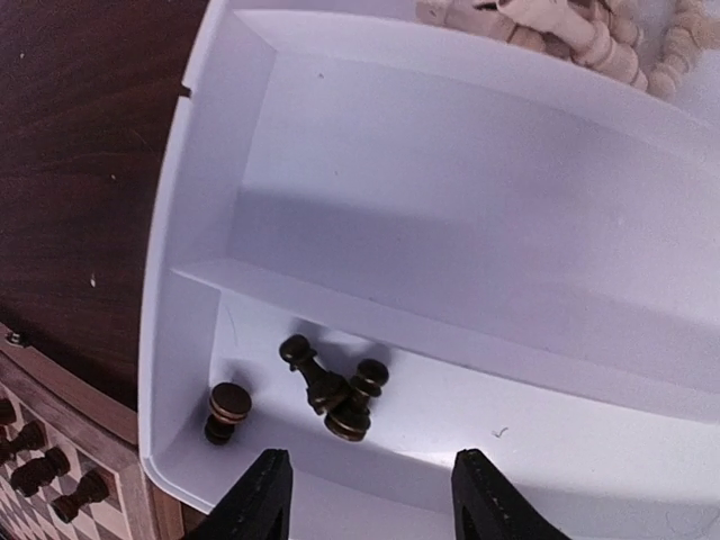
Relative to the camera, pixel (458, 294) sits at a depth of 12.0 cm.
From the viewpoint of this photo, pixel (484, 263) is 11.7 cm away.
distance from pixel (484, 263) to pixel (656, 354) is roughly 7.6 cm
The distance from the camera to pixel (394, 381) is 12.8 cm.
